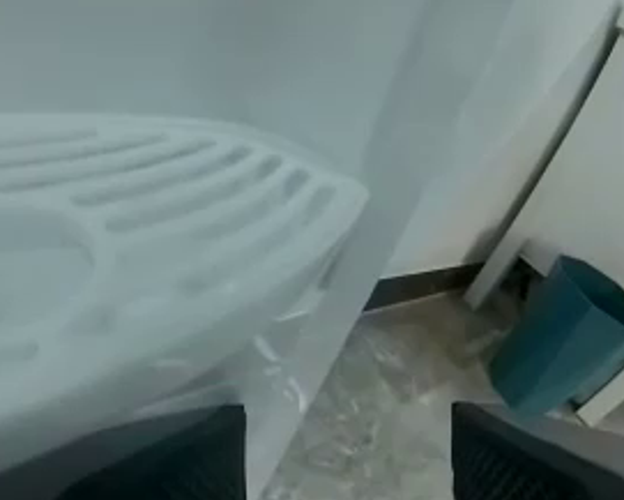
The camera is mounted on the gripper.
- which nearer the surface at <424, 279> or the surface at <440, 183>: the surface at <440, 183>
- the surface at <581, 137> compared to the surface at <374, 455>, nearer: the surface at <374, 455>
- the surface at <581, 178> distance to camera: 62 centimetres
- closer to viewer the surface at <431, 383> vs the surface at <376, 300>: the surface at <431, 383>
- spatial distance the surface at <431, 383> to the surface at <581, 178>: 55 centimetres
